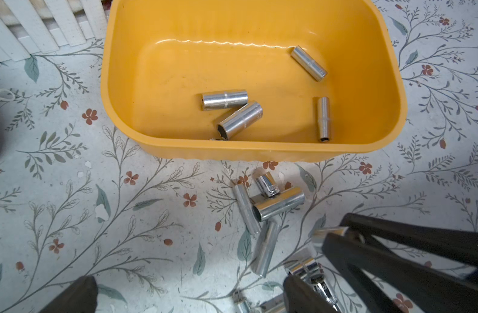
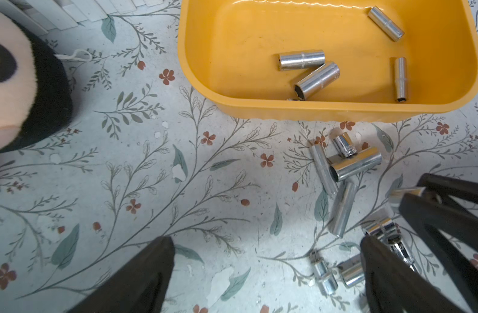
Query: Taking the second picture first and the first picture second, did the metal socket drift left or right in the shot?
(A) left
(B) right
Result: A
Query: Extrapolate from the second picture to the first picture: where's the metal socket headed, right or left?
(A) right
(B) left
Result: B
